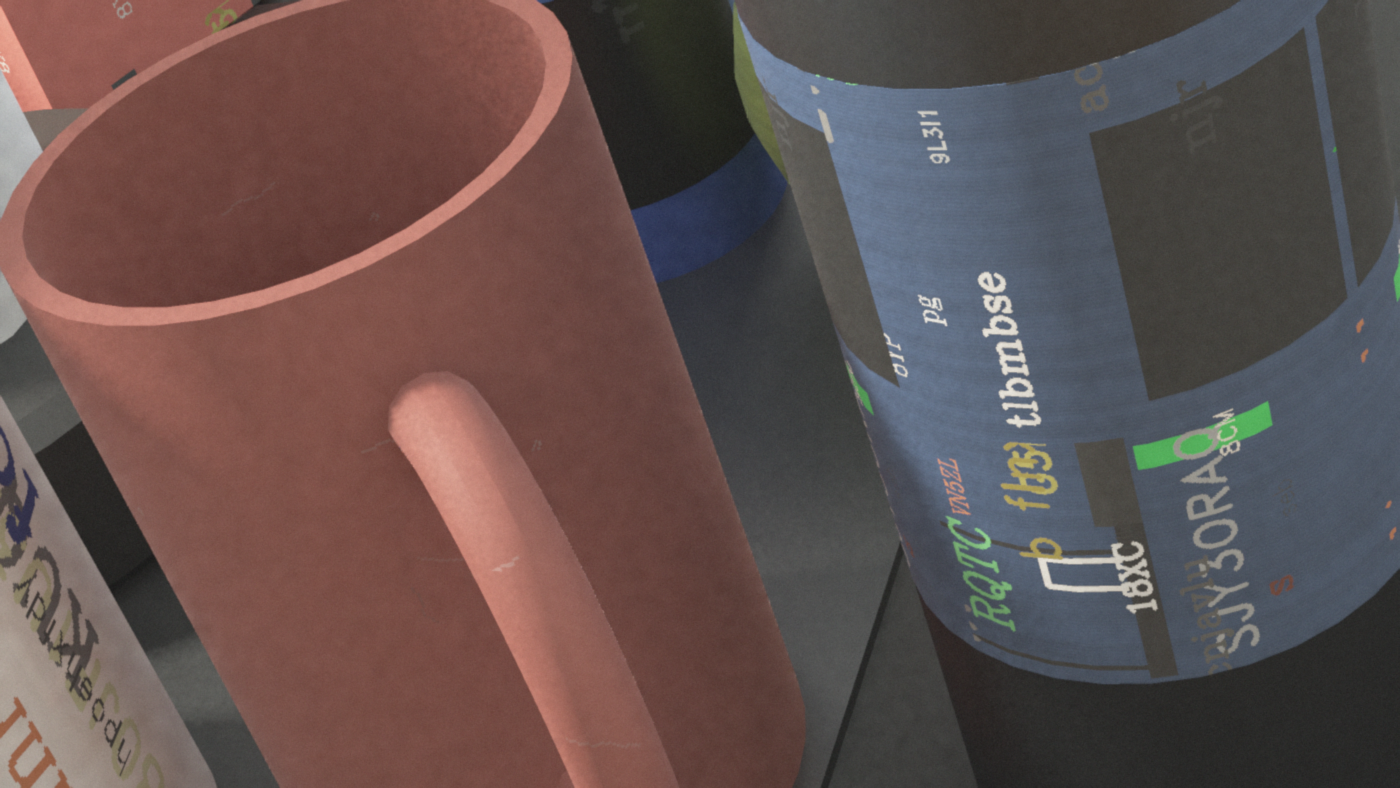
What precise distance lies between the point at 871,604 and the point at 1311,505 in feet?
0.33

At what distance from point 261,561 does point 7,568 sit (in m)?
0.04

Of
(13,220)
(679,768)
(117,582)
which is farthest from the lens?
(117,582)

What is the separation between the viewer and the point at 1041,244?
23.5 centimetres

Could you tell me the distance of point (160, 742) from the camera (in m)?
0.32

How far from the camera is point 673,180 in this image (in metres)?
0.42

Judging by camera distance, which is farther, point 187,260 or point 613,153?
point 613,153

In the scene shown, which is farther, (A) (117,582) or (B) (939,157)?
(A) (117,582)

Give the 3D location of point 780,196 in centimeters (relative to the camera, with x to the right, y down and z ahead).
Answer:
(1.4, -3.4, 43.5)

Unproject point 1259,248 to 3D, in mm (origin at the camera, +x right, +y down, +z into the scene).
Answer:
(52, -14, 239)

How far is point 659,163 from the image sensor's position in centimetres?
41.3

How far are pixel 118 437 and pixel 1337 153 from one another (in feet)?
0.43

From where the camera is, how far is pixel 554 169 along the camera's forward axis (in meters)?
0.27

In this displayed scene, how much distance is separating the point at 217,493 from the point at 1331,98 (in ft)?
0.40

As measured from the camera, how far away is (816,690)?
337mm

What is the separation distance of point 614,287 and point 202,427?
1.87 inches

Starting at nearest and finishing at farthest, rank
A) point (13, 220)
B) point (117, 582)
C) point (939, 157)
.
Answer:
1. point (939, 157)
2. point (13, 220)
3. point (117, 582)

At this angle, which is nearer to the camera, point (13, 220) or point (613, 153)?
point (13, 220)

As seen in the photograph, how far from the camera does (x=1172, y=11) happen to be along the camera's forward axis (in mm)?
222

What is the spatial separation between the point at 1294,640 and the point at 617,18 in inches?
6.85

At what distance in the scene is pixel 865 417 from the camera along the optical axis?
27.5 centimetres

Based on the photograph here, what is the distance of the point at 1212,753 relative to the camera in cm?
27.4

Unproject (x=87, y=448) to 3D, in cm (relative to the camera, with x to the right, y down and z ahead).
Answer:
(-9.3, 0.8, 38.5)
